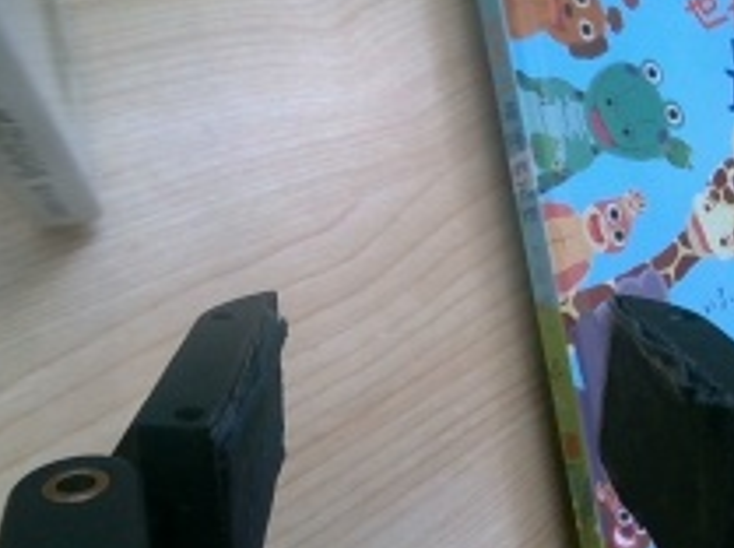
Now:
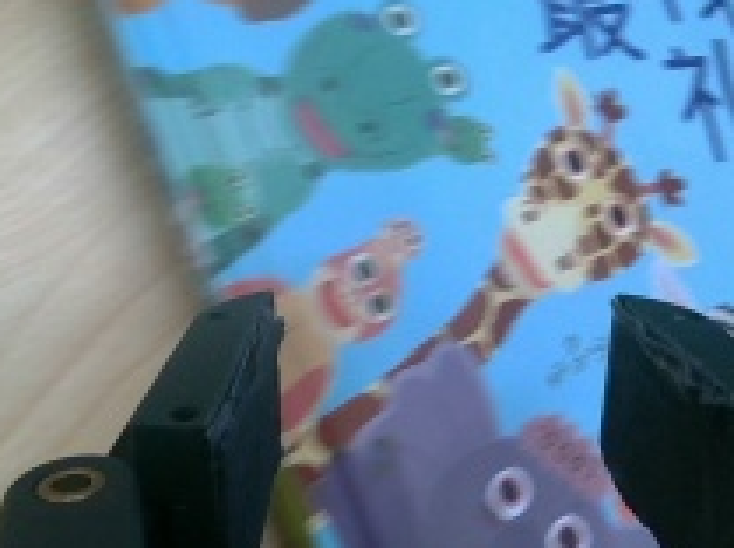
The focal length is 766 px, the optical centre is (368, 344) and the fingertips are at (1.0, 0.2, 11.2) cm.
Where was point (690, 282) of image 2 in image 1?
out of view
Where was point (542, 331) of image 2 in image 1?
[706, 280]
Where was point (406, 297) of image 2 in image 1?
[633, 237]
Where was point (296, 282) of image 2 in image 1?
[579, 210]
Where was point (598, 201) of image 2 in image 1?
out of view
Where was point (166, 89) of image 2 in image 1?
[526, 85]
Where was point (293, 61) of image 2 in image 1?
[593, 84]
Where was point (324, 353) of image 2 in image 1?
[586, 254]
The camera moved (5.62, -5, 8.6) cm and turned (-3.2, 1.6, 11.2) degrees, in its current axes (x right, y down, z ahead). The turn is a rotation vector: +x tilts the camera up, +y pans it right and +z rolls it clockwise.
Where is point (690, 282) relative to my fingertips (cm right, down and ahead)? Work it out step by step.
Same point in image 1: out of view, so can't triangulate
Depth ≈ 16.7 cm
Right of the camera = (x − centre x) × depth / focal length = (690 − 368) × 16.7 / 766 = 7.0 cm
Down from the camera = (y − centre y) × depth / focal length = (282 − 344) × 16.7 / 766 = -1.4 cm
Offset = (right, down, depth) − fingertips = (7.0, -1.4, 16.7) − (1.0, 0.2, 11.2) = (6.0, -1.6, 5.5) cm
Between the fingers? no
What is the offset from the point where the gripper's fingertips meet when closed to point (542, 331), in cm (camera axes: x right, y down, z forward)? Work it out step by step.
Same point in image 1: (706, 280)
Lens distortion: small
Corrected for the turn = (706, 280) rotated by (3.2, -1.6, -11.2) degrees = (661, 176)
Parallax in y = 176 − 331 = -155 px
Pixels from centre = 176 − 344 = -168 px
Depth = (focal length × move down − pixels from centre × move ahead) / parallax = (766 × (-5) − (-168) × 8.6) / (-155) = (-3830 − (-1444.8)) / (-155) = -2385.2 / (-155) = 15.4 cm
Right of the camera = (x − centre x) × depth / focal length = (542 − 368) × 15.4 / 766 = 3.5 cm
Down from the camera = (y − centre y) × depth / focal length = (331 − 344) × 15.4 / 766 = -0.3 cm
Offset = (right, down, depth) − fingertips = (3.5, -0.3, 15.4) − (1.0, 0.2, 11.2) = (2.5, -0.5, 4.2) cm
Between the fingers? no
